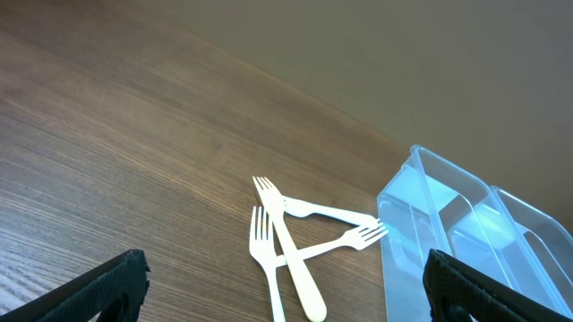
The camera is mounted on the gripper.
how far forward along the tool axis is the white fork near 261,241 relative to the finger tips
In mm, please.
Roughly 155 millimetres
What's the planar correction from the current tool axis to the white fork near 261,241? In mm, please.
25 millimetres left and 127 millimetres down
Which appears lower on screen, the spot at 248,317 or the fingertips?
The spot at 248,317
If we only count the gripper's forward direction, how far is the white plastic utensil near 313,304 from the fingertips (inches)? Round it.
Roughly 4 inches
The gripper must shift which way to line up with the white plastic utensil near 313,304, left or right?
Right
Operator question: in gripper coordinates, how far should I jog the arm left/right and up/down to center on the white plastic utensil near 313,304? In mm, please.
24 millimetres right and 155 millimetres down
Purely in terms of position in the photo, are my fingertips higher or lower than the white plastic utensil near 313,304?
Higher
